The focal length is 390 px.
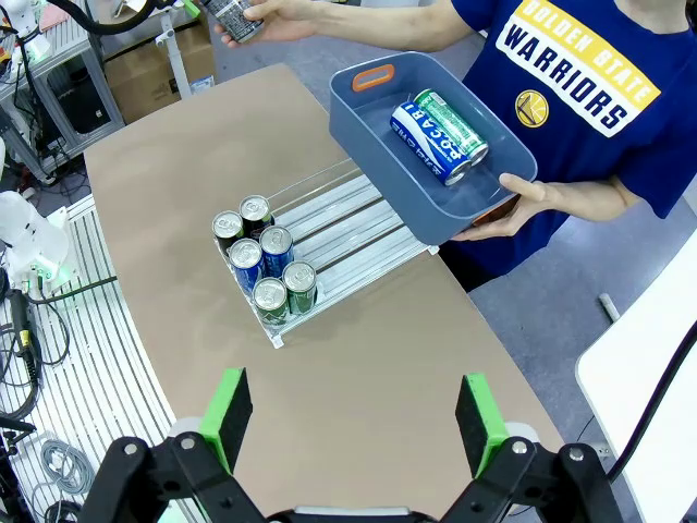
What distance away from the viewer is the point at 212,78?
1896 mm

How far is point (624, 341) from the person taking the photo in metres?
0.76

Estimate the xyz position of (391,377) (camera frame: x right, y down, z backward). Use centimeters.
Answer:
(7.8, 19.1, -68.0)

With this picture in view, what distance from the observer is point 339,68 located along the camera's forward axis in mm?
2194

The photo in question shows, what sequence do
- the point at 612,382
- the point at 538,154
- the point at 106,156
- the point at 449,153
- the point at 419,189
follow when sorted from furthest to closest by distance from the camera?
the point at 106,156
the point at 612,382
the point at 538,154
the point at 449,153
the point at 419,189

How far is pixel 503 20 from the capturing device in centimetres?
50.8

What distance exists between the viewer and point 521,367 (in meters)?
1.67

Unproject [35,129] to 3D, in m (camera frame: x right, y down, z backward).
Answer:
(-1.782, -0.806, -1.619)

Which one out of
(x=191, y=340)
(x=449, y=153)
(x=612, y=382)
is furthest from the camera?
(x=612, y=382)

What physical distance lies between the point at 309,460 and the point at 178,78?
1.90m

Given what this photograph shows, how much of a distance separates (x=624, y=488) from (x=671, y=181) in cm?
185.6

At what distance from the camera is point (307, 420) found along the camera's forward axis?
25.19 inches

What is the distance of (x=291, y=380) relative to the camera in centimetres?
66.4

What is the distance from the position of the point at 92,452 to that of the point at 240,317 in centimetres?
49.2

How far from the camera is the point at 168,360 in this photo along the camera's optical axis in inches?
25.79

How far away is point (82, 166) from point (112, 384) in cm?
161.3

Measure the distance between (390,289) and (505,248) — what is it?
26.1 cm

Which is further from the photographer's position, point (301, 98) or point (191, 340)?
point (301, 98)

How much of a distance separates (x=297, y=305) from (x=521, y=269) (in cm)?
153.1

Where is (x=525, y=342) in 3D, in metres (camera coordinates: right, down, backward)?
(0.843, 0.343, -1.710)

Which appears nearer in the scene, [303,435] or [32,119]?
[303,435]

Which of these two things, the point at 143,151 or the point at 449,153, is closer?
the point at 449,153

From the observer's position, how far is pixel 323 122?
900 mm
